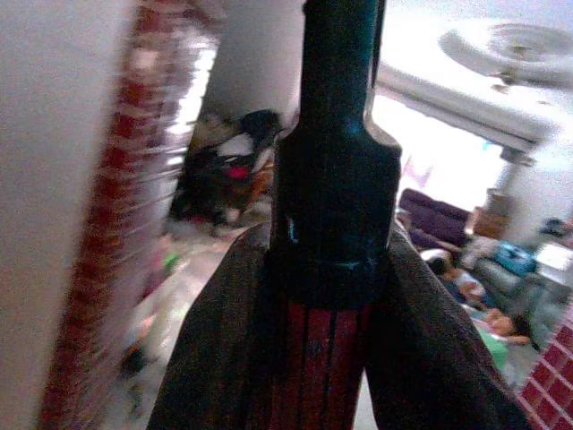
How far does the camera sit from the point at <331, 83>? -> approximately 6.1 cm
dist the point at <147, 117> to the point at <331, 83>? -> approximately 51.9 cm
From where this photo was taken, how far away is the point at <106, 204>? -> approximately 55.9 cm
